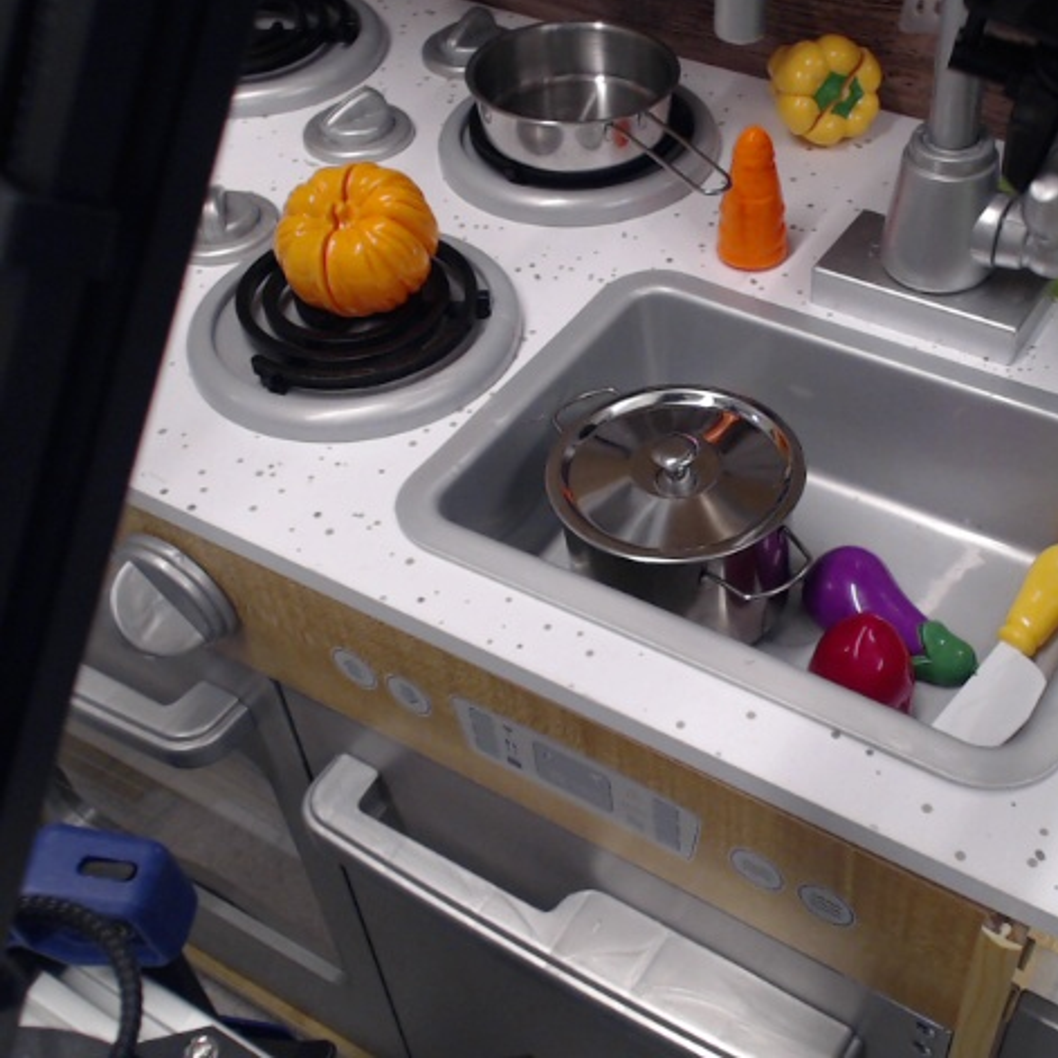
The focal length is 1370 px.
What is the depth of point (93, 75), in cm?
14.4
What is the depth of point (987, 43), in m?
0.459
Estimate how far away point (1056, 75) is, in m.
0.449
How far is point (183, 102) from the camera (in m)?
0.154
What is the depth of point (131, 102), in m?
0.149
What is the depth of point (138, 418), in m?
0.169
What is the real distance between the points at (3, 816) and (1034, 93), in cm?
38.1
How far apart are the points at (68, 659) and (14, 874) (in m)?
0.035
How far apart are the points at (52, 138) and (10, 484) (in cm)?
4.1
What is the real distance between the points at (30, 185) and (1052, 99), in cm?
37.1
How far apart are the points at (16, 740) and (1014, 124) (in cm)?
38.3
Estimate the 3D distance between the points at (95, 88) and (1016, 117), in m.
0.370
